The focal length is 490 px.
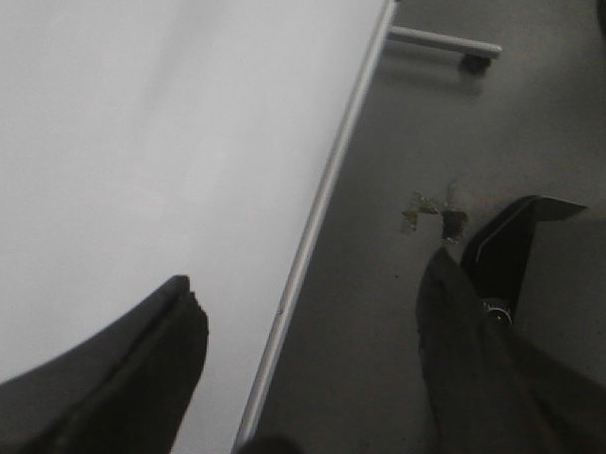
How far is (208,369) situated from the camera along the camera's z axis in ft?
1.204

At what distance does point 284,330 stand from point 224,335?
0.059 m

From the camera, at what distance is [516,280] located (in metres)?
0.879

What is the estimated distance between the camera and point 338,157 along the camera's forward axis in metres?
0.428

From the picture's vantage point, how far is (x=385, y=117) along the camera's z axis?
3.747 feet

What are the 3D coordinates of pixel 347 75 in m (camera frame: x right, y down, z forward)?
(0.039, -0.134, 0.428)

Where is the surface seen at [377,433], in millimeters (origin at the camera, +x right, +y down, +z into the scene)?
(150, 414, 1017)

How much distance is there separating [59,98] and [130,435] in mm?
240

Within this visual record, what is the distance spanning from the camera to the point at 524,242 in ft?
2.944

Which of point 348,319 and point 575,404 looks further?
point 348,319

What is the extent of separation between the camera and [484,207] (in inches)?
41.96

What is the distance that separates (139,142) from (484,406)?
270mm

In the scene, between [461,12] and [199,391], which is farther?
[461,12]

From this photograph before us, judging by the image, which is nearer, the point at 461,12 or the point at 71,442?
the point at 71,442

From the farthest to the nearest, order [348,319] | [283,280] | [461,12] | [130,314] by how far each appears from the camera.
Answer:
1. [461,12]
2. [348,319]
3. [283,280]
4. [130,314]

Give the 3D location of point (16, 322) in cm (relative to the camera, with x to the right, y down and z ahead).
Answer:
(-15.5, 5.1, 27.5)

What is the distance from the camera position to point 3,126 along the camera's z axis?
0.837 feet

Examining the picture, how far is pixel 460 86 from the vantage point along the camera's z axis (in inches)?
44.39

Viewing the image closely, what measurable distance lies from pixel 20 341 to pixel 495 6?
122.1 cm

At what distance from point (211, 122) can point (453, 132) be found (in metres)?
0.883

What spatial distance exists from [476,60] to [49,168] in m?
1.079

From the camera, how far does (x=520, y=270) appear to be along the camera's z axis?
88.2 centimetres

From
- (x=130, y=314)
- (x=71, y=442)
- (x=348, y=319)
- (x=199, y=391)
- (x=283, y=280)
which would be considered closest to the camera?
(x=71, y=442)
